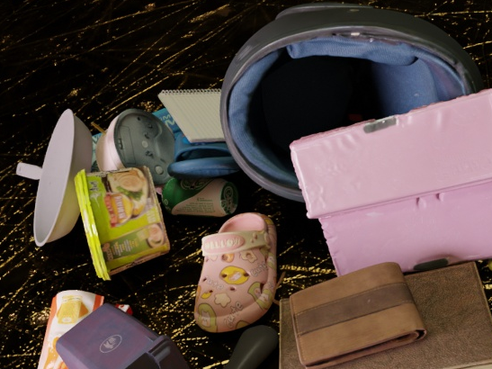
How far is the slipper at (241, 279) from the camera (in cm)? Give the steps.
Edges: (236, 215), (236, 330)
Real span parallel to the image plane ≈ 13.5 cm
Span in pixels = 330 − 215 = 115 px
Focal length ≈ 830 px
Distance = focal length × real span / span in pixels = 830 × 13.5 / 115 = 97.4 cm
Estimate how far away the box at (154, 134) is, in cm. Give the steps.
Edges: (99, 169), (218, 93)
Real span parallel to the image plane ≈ 22.6 cm
Span in pixels = √((218 − 99)² + (169 − 93)²) = 141 px
Distance = focal length × real span / span in pixels = 830 × 22.6 / 141 = 133.0 cm
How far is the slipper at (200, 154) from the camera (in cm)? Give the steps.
Edges: (174, 158), (240, 169)
Real span parallel to the image plane ≈ 9.3 cm
Span in pixels = √((240 − 174)² + (169 − 158)²) = 67 px
Distance = focal length × real span / span in pixels = 830 × 9.3 / 67 = 115.2 cm
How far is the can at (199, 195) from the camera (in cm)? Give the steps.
Edges: (161, 196), (238, 196)
Real span parallel to the image plane ≈ 10.5 cm
Span in pixels = 238 − 161 = 77 px
Distance = focal length × real span / span in pixels = 830 × 10.5 / 77 = 113.2 cm
